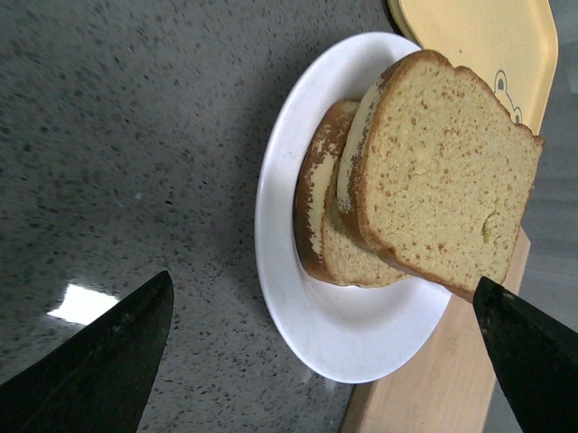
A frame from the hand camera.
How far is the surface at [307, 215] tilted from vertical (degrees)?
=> About 14 degrees.
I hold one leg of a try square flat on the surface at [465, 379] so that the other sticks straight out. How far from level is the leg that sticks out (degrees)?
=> About 89 degrees.
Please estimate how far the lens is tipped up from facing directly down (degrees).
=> About 41 degrees.
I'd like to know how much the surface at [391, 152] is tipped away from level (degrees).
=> About 15 degrees.
